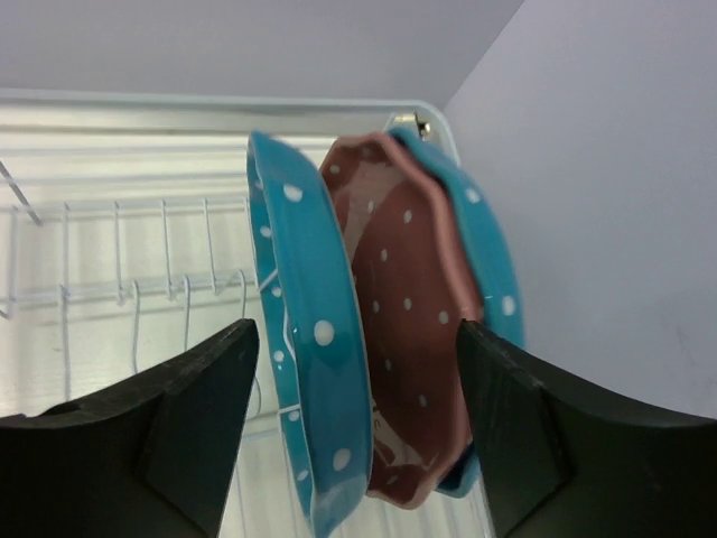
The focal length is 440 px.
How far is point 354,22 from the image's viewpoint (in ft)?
1.075

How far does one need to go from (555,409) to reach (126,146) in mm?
362

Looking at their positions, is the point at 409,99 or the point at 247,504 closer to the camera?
the point at 247,504

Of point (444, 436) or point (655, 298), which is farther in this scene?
point (655, 298)

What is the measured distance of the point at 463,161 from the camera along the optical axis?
43.2cm

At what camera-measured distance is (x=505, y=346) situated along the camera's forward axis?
11.2cm

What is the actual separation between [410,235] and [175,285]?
0.197 metres

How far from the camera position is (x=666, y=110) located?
247mm

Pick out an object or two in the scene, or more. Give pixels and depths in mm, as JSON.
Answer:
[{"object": "dish rack", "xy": [136, 258], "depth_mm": 317}]

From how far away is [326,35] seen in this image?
13.14 inches

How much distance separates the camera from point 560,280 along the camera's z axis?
0.332 metres

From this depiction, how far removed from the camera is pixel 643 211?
0.266m

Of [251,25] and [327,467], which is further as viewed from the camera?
[251,25]

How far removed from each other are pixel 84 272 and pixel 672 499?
1.111 ft

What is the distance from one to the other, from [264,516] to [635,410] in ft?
0.912

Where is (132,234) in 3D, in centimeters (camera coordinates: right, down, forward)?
(-16.2, -2.4, 32.1)

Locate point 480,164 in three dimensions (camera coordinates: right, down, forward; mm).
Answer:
(116, -96, 409)

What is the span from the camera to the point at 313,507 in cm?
15.1
